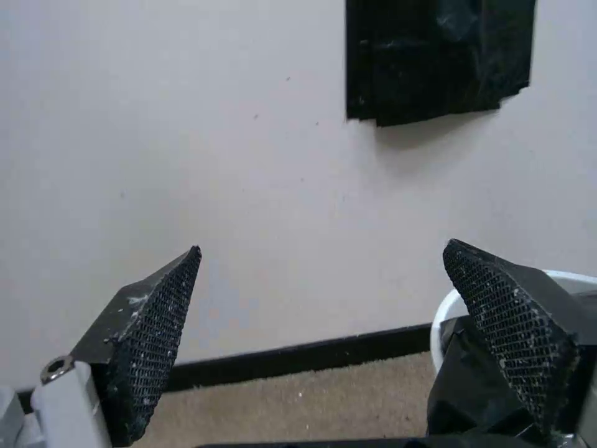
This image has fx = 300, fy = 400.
Q: What's the depth to the surface at (224, 302) in metres?
A: The depth is 0.613 m.
Q: Given the surface at (277, 363) and the surface at (534, 56), return the one closer to the camera.
A: That's the surface at (534, 56).
Q: If I'm looking through this camera, how far away is the surface at (451, 155) in metres?
A: I'd estimate 0.556 m.
Q: What is the distance between the camera and the surface at (556, 54) in metres?
A: I'd say 0.508 m.
Q: For the log: distance between the surface at (277, 363) and the surface at (561, 190) in metres?
A: Roughly 0.619 m in a straight line.
Q: How far away does the surface at (561, 190) sit from the point where this was shot in metres?
A: Around 0.575 m.
